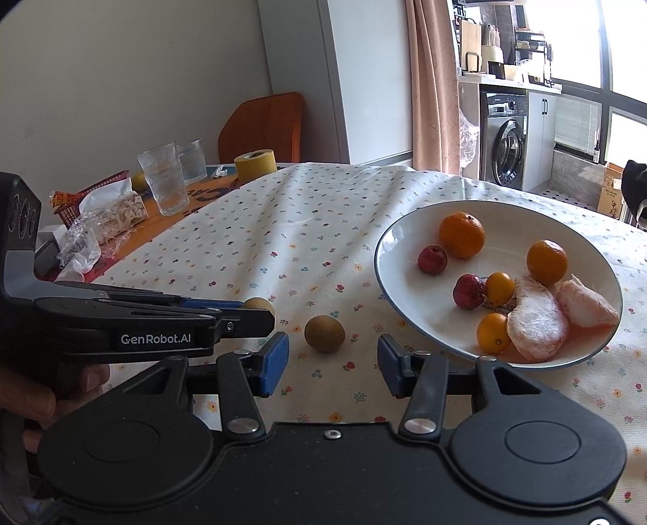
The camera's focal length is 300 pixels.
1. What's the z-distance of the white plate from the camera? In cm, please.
22.8 centimeters
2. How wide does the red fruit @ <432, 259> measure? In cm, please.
2.5 centimeters
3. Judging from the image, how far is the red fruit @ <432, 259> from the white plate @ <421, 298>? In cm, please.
3.7 centimeters
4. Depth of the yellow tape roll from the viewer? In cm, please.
53.9 centimeters
